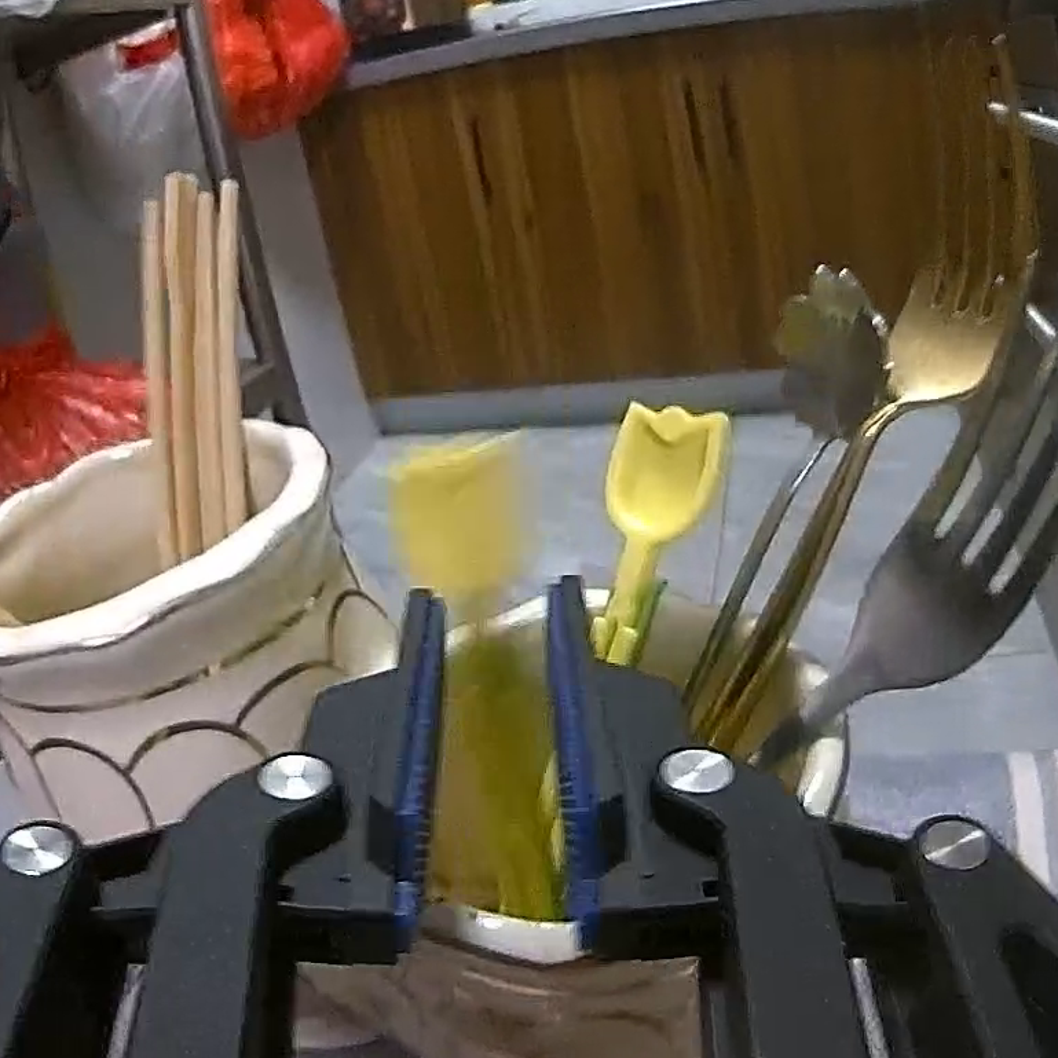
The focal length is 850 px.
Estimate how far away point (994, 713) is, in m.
0.779
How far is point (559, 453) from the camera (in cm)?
160.6
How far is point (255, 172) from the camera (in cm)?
148.3
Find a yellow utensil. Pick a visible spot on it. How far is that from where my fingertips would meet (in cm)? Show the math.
Where the fingertips would meet: at (509, 639), depth ≈ 12.9 cm
Yellow utensil: at (670, 456), depth ≈ 14.8 cm
Forward = object depth - fingertip depth = 14.8 - 12.9 = 1.9 cm
Right of the fingertips ≈ 2.9 cm
Down from the fingertips ≈ -2.8 cm
Straight-line distance = √(forward² + right² + down²) = √(1.9² + 2.9² + (-2.8)²) = 4.5 cm
